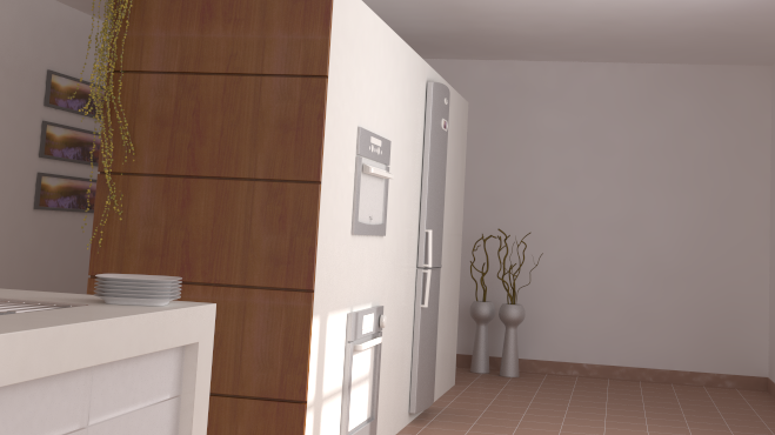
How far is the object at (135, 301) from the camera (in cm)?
285.8
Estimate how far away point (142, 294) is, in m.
2.850
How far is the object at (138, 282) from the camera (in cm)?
286.3
